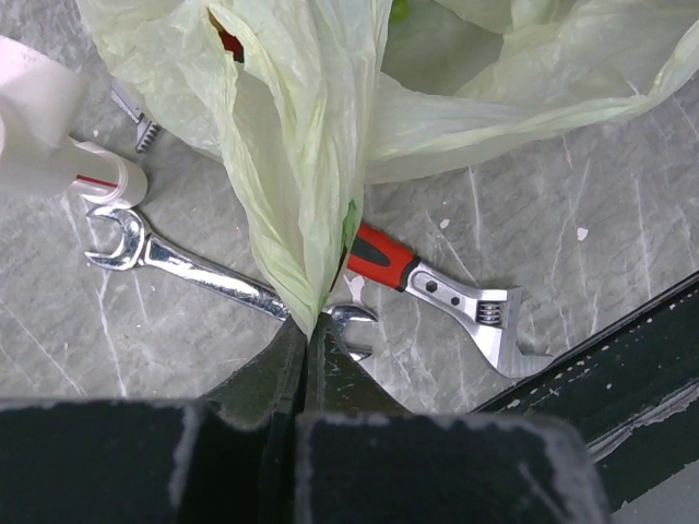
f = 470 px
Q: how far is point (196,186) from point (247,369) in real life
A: 27.4 centimetres
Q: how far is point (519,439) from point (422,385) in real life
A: 33.8 centimetres
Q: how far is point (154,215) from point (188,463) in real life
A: 33.7 centimetres
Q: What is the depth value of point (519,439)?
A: 3.3 centimetres
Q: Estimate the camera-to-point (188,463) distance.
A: 3.2 centimetres
